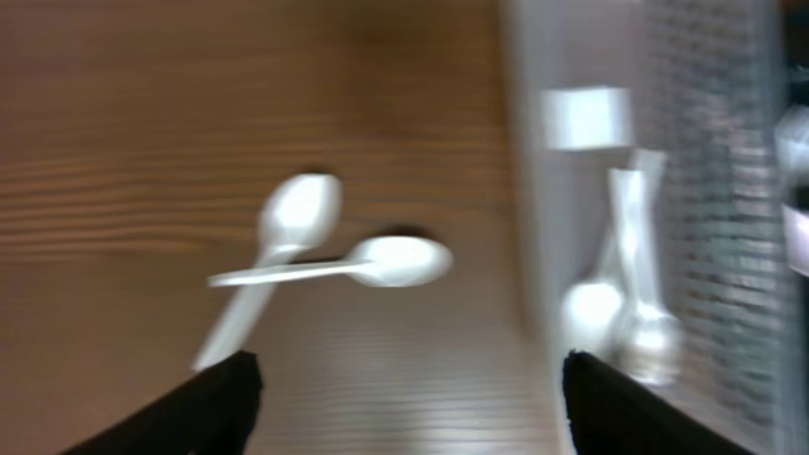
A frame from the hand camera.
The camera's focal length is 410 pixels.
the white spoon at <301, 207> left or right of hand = Left.
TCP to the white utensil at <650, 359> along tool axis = 16.9 cm.
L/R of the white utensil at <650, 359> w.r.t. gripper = Right.
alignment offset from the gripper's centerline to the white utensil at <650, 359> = 19.0 cm to the right; 15.9 cm down.
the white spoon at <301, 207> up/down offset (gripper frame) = 4.7 cm down.
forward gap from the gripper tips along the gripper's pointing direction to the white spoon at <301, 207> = 20.5 cm.
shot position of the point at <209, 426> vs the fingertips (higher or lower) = Lower.
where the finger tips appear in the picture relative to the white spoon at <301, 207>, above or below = Below.
